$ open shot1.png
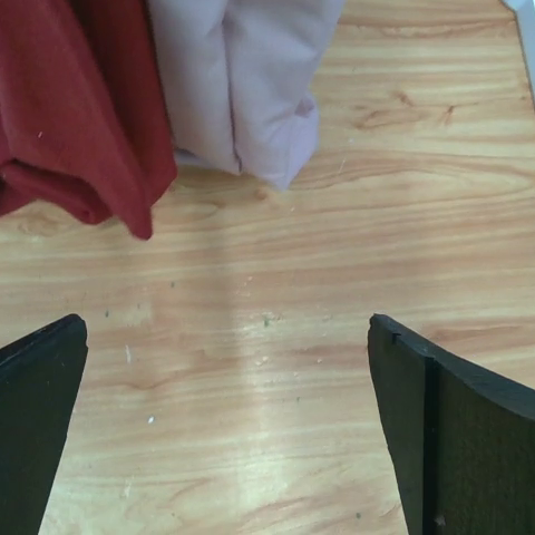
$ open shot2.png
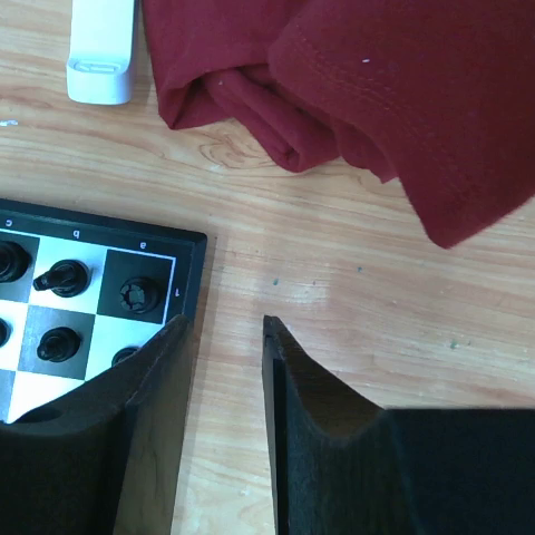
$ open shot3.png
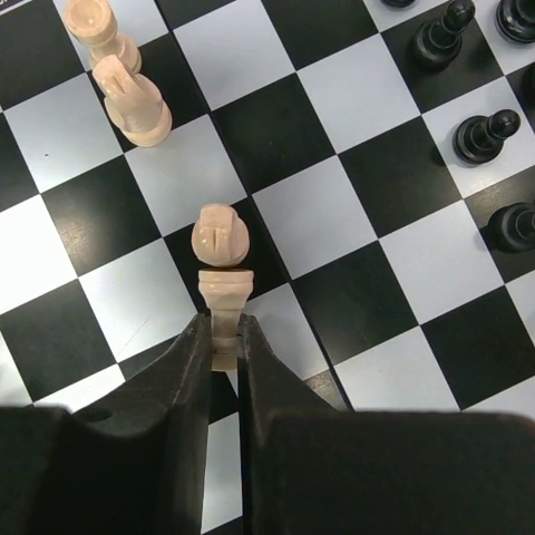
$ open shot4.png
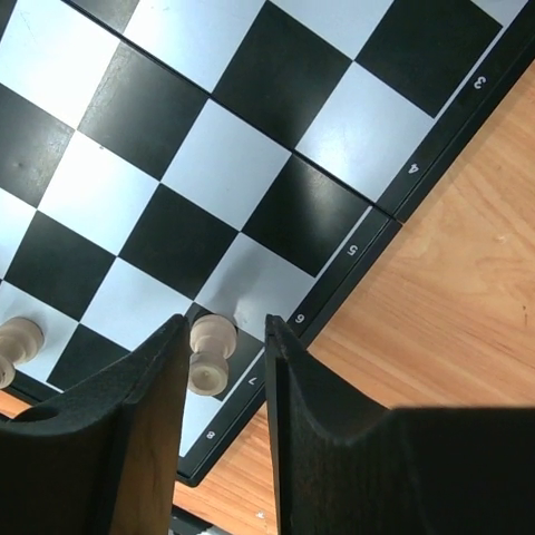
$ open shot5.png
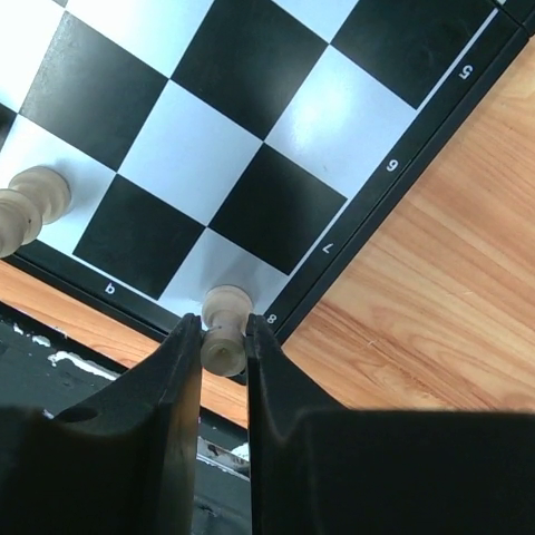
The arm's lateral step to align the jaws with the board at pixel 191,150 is one centimetre to the left.
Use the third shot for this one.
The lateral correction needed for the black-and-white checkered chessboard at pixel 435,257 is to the right.
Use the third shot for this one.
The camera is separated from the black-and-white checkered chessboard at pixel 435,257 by sixteen centimetres.
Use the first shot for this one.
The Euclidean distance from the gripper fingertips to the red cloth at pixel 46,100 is ten centimetres.
